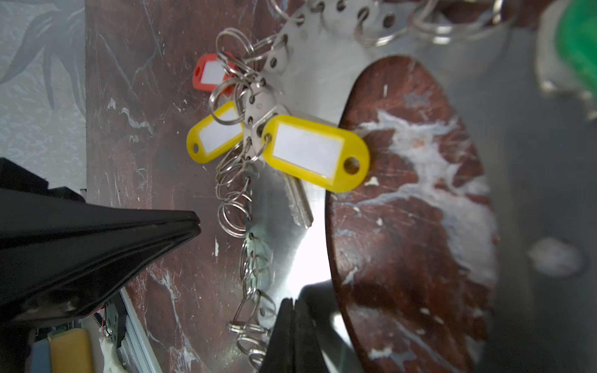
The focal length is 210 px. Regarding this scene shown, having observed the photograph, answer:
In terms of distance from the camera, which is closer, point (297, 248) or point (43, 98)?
point (297, 248)

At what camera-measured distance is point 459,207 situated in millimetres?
62

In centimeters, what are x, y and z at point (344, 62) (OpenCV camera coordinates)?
(2.1, -4.5, 8.1)

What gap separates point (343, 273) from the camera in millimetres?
87

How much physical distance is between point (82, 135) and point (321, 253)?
68.8 centimetres

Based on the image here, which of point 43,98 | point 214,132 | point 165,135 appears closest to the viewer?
point 214,132

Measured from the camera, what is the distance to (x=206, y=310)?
0.522 feet

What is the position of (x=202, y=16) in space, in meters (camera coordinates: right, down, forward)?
(-0.060, -0.110, 0.144)

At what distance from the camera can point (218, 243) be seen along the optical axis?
144mm

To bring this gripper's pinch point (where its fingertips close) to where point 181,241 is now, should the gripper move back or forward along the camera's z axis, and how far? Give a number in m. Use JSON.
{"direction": "forward", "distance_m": 0.022}

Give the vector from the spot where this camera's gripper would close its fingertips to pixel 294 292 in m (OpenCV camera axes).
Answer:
(0.003, -0.003, 0.008)

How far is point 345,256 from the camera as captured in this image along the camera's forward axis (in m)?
0.086

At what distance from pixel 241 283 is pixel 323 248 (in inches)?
2.62

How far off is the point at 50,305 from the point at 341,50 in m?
0.166

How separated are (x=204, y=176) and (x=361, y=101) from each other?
0.382ft

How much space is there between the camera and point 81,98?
19.35 inches

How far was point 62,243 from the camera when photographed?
8.4 centimetres

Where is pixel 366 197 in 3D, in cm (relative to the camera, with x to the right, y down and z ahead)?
(2.9, 0.3, 7.9)

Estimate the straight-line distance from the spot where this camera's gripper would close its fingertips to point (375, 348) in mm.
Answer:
37

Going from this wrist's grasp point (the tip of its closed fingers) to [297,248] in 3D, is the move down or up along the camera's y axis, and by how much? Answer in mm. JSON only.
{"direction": "up", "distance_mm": 24}

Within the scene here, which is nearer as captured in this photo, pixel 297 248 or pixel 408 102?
pixel 408 102

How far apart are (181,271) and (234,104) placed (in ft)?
0.480

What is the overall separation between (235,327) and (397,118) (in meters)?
0.144

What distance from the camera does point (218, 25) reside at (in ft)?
0.436

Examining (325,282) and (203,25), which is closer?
(325,282)

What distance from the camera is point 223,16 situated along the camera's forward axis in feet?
0.425

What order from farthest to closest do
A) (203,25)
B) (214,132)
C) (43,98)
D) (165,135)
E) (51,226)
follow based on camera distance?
(43,98)
(165,135)
(203,25)
(214,132)
(51,226)
